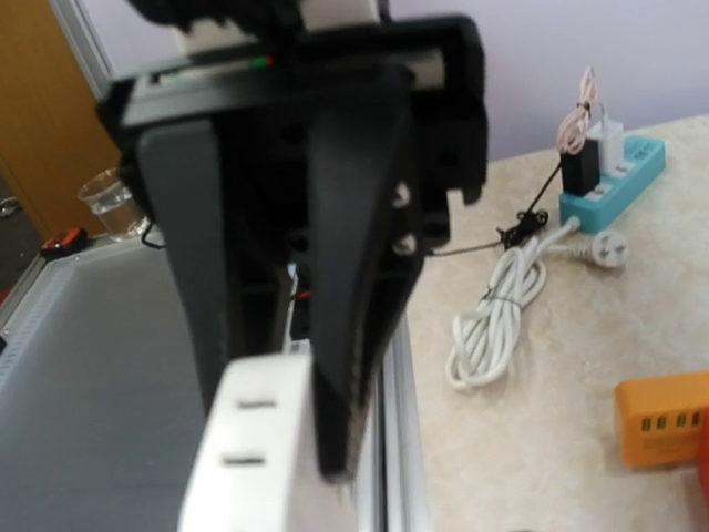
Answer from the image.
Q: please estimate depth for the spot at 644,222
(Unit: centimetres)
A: 52.5
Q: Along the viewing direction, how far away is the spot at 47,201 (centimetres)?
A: 141.9
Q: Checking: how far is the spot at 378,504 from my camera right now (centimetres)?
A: 37.4
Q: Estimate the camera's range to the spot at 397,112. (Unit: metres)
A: 0.117
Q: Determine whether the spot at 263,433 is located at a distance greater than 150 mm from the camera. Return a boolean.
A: false
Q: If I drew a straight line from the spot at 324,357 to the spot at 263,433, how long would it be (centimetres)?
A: 2.2
